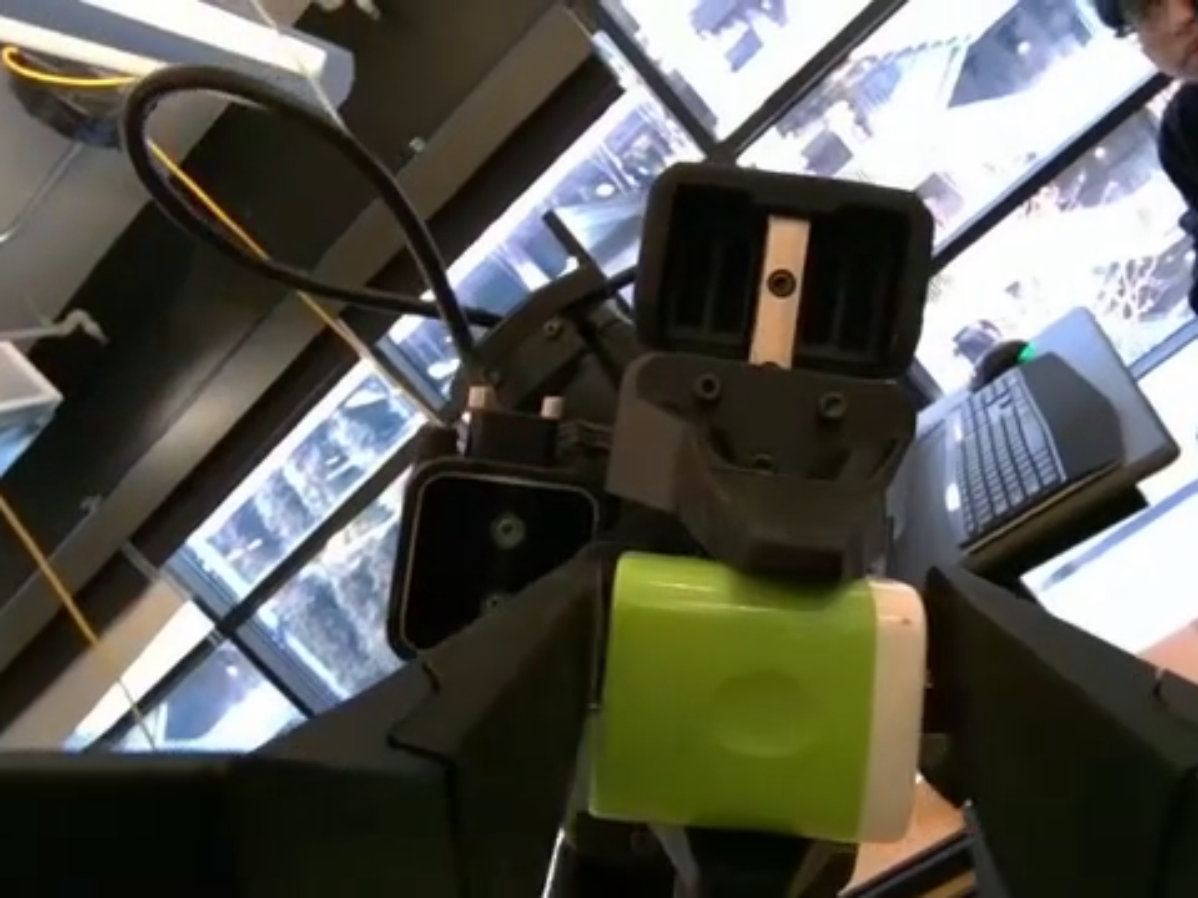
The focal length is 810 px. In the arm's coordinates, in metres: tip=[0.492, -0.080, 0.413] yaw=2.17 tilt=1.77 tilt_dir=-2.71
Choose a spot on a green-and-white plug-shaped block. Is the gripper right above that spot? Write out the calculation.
Green-and-white plug-shaped block: pixel (757, 732)
Going straight down, the gripper lands at: (758, 597)
Offset right in the image ≈ -0.008 m
Offset up in the image ≈ -0.017 m
Image right, in the arm's axes = (cos(yaw), sin(yaw)) = (cos(2.17), sin(2.17)) = (-0.564, 0.826)
Image up, in the arm's axes = (-sin(yaw), cos(yaw)) = (-0.826, -0.564)
Move = offset right × image right + offset up × image up = -0.008 × (-0.564, 0.826) + (-0.017) × (-0.826, -0.564) = (0.019, 0.003) m
Target = tip + move = (0.492, -0.080) + (0.019, 0.003) = (0.511, -0.077) m
Length of the move = √(0.019² + 0.003²) = 0.019 m
Lined up (within 0.02 m)? 0.019 < 0.02, so yes
